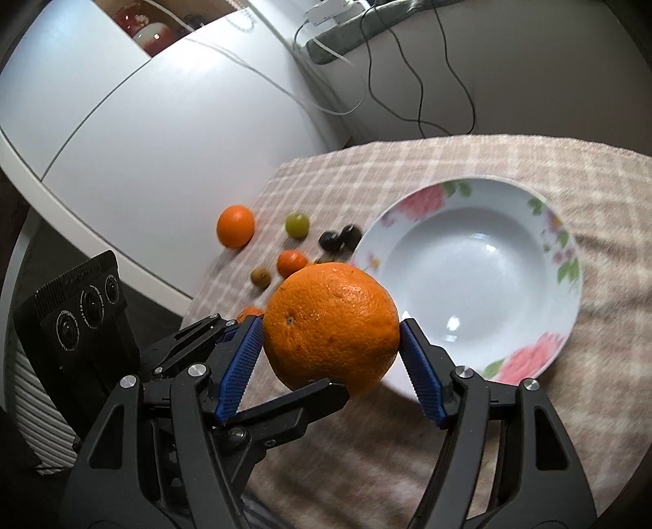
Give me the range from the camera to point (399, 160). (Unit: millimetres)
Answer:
~299 millimetres.
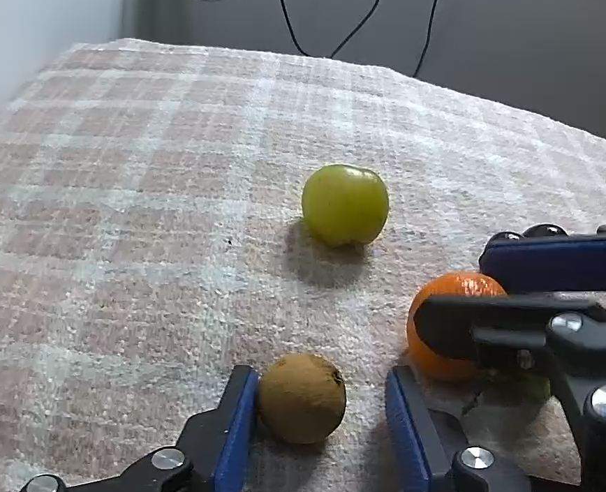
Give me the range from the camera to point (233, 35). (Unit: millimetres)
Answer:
~516 millimetres.
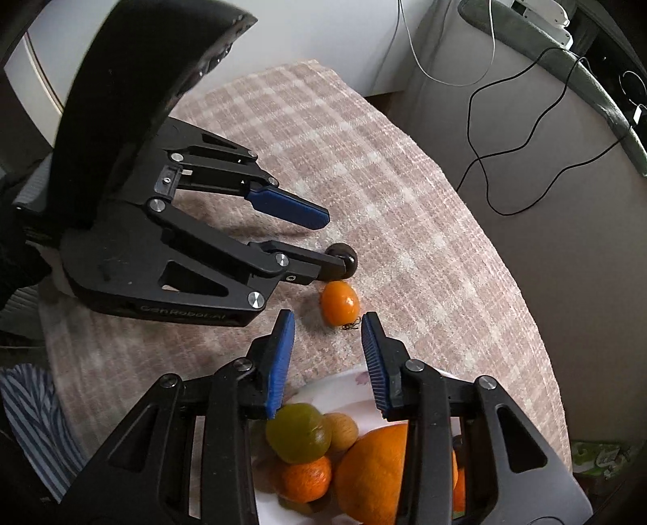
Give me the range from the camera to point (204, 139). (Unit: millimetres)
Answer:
~133 millimetres.
